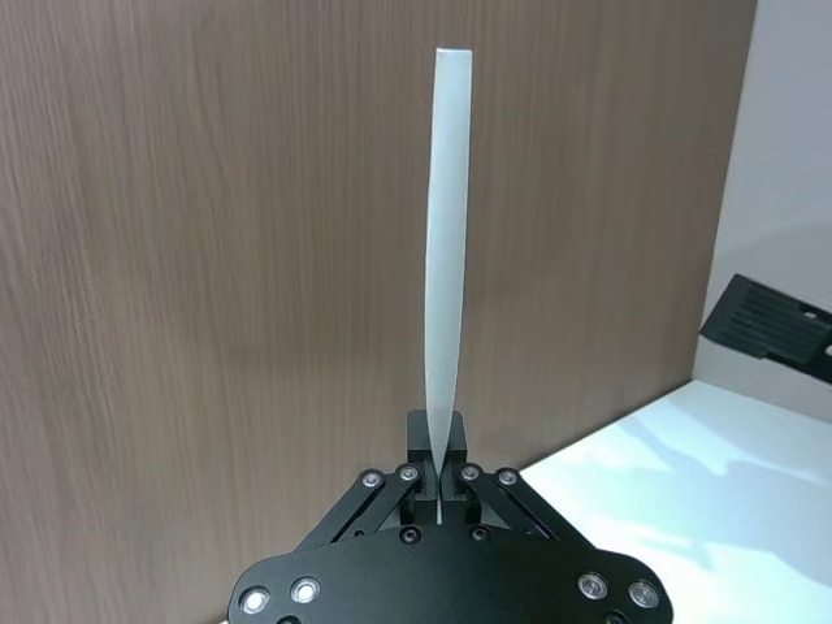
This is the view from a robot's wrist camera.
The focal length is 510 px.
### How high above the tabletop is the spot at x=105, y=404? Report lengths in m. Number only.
0.173

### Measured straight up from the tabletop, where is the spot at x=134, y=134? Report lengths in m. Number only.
0.313

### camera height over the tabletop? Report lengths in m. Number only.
0.310

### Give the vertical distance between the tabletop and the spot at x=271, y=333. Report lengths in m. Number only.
0.197

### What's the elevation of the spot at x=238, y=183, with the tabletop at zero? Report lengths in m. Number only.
0.289

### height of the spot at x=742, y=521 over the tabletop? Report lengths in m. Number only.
0.000

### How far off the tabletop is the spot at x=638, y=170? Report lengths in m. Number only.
0.305

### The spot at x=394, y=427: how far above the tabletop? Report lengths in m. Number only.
0.098

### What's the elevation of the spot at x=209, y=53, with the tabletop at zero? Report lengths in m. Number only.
0.356

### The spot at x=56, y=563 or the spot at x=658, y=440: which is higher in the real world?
spot at x=56, y=563

